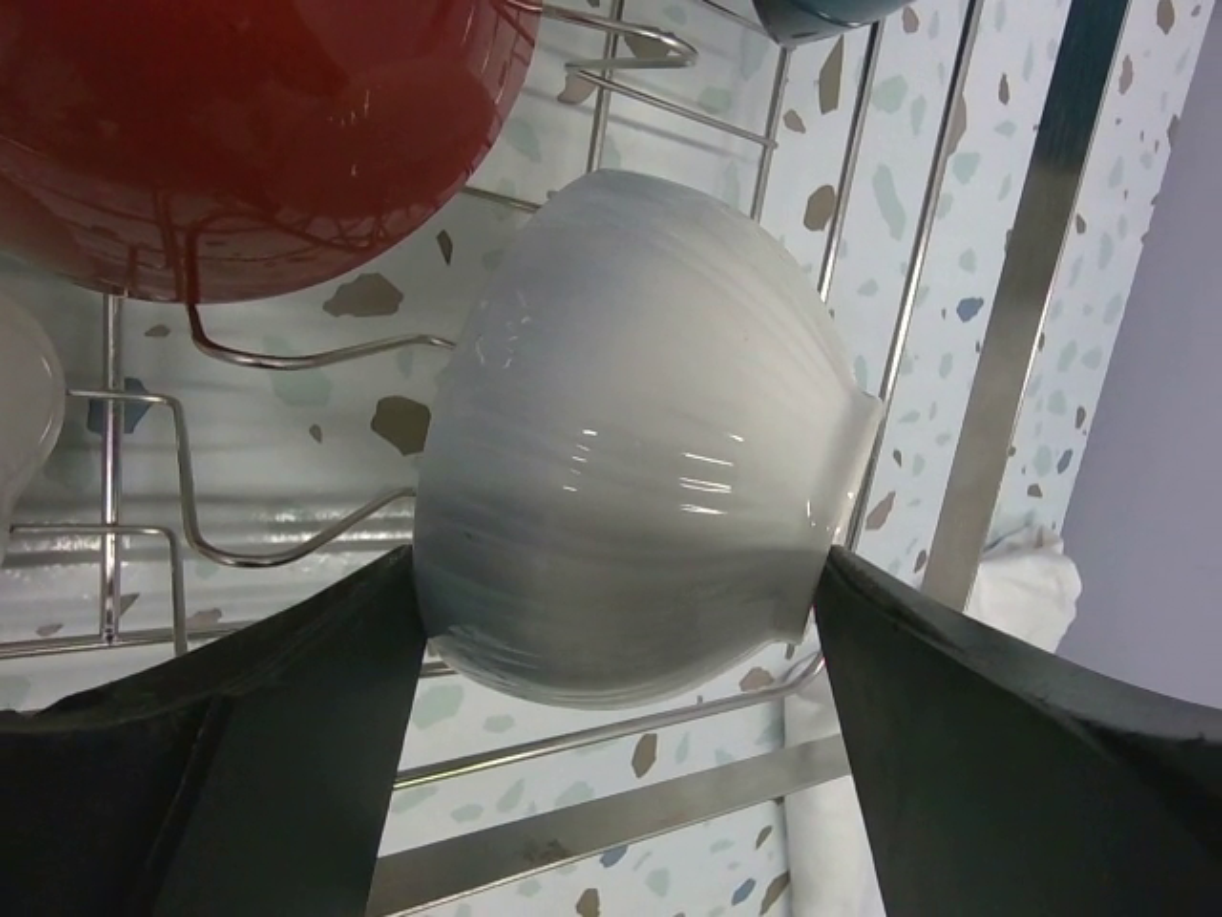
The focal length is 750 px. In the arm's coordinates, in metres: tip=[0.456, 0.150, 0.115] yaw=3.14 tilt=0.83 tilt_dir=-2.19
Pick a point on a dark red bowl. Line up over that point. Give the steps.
Dark red bowl: pixel (249, 134)
Spot straight below the gripper: (619, 560)
Gap right in the image ≈ -0.061 m
Gap up in the image ≈ 0.072 m
Image right, in the arm's axes = (cos(yaw), sin(yaw)) = (cos(3.14), sin(3.14)) = (-1.000, 0.002)
Image up, in the arm's axes = (-sin(yaw), cos(yaw)) = (-0.002, -1.000)
Move = gap right × image right + gap up × image up = -0.061 × (-1.000, 0.002) + 0.072 × (-0.002, -1.000) = (0.061, -0.072) m
Goal = tip + move = (0.456, 0.150) + (0.061, -0.072) = (0.517, 0.078) m
Distance to move = √(0.061² + (-0.072)²) = 0.094 m
Lined up before moving (within 0.02 m)? 0.094 ≥ 0.02, so no
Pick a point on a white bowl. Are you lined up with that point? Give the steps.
White bowl: pixel (631, 497)
Spot straight below the gripper: (619, 560)
Gap right in the image ≈ -0.013 m
Gap up in the image ≈ 0.021 m
Image right, in the arm's axes = (cos(yaw), sin(yaw)) = (cos(3.14), sin(3.14)) = (-1.000, 0.002)
Image up, in the arm's axes = (-sin(yaw), cos(yaw)) = (-0.002, -1.000)
Move = gap right × image right + gap up × image up = -0.013 × (-1.000, 0.002) + 0.021 × (-0.002, -1.000) = (0.013, -0.021) m
Goal = tip + move = (0.456, 0.150) + (0.013, -0.021) = (0.469, 0.129) m
Distance to move = √(0.013² + (-0.021)²) = 0.025 m
Lined up (within 0.02 m)? 0.025 ≥ 0.02, so no
